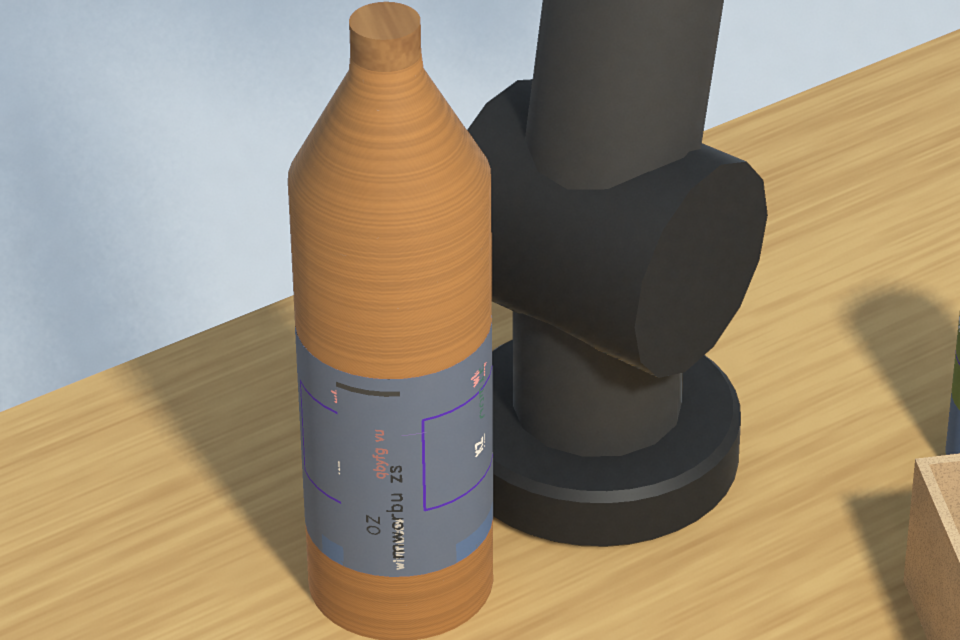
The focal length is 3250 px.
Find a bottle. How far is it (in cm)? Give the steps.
Location: (394, 344)
Edges: (295, 321), (491, 320)
Span in pixels = sqrt((491 - 295)^2 + (321 - 320)^2) = 196 px
Real span ≈ 8.6 cm
Distance = focal length * real span / span in pixels = 3250 * 8.6 / 196 = 142.6 cm
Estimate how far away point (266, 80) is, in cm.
309.6
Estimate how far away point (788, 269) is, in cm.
173.8
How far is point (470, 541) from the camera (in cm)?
149.2
